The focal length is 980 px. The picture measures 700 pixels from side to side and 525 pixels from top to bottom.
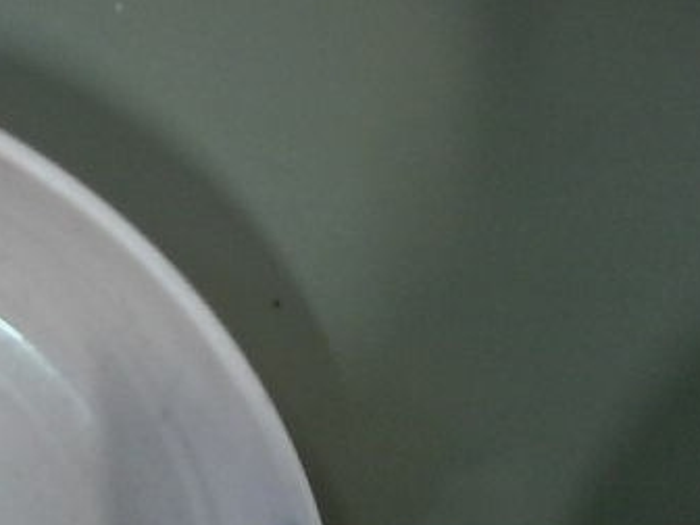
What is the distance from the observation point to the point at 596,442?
190 mm

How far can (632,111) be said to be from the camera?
180mm

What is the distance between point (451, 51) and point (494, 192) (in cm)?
2.7

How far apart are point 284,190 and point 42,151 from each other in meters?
0.045

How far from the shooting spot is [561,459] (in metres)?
0.190

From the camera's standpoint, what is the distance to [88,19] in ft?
0.552

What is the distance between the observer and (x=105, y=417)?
7.00 inches

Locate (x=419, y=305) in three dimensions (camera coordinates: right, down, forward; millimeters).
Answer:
(13, 8, 183)

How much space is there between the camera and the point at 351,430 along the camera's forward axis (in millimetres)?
187

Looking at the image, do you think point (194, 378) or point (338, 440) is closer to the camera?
point (194, 378)

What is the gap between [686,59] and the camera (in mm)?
179

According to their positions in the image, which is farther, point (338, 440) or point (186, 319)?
point (338, 440)

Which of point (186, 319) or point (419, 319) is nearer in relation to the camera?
point (186, 319)

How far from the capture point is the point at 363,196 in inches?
7.02

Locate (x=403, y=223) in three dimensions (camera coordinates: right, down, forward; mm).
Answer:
(10, -7, 180)

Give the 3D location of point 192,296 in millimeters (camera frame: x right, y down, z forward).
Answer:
(-27, 6, 163)

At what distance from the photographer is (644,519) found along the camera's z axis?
19.5 cm

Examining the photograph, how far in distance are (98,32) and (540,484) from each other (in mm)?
118

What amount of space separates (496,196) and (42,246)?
0.267ft

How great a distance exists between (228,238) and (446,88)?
0.048 meters

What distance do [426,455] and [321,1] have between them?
0.087m
